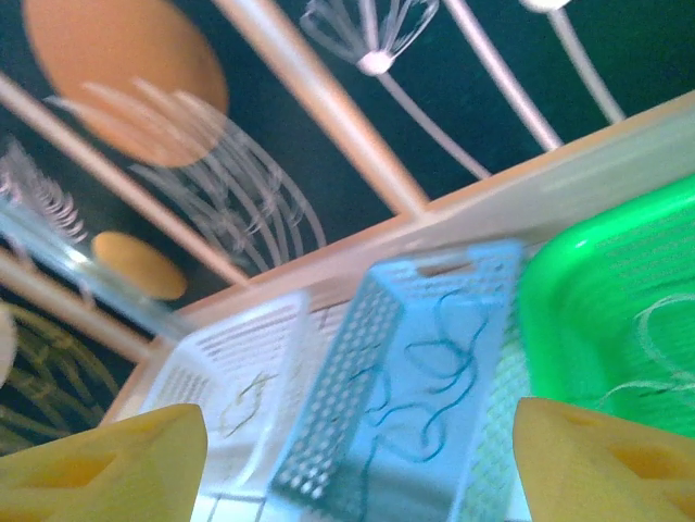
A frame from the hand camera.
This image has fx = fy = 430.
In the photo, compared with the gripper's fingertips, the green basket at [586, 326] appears higher.
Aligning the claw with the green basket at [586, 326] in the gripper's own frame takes 19.4 centimeters to the right and 12.9 centimeters down.
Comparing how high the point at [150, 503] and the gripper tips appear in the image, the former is lower.
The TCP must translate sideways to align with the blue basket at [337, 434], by 1.4 centimeters to the left.
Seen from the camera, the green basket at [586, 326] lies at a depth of 35.0 centimeters.
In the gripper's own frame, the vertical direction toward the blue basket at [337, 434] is down.
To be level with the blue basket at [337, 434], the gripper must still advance 27.7 centimeters.
